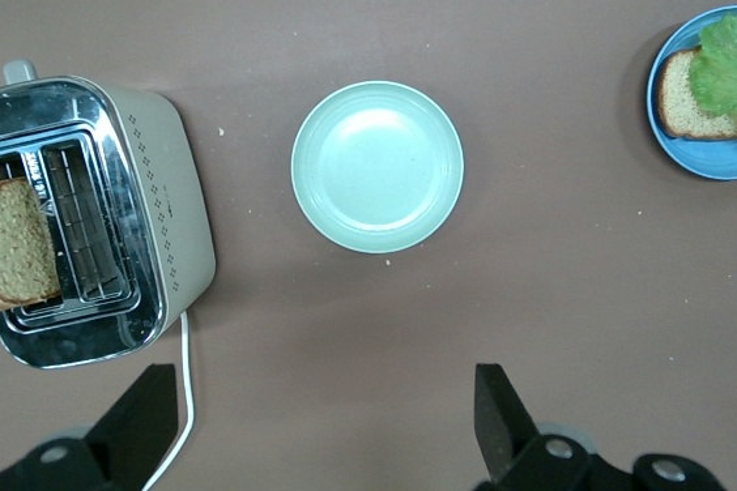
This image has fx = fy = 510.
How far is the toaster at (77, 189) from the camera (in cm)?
43.4
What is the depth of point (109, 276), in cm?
43.9
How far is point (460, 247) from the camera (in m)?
0.617
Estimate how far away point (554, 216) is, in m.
0.614
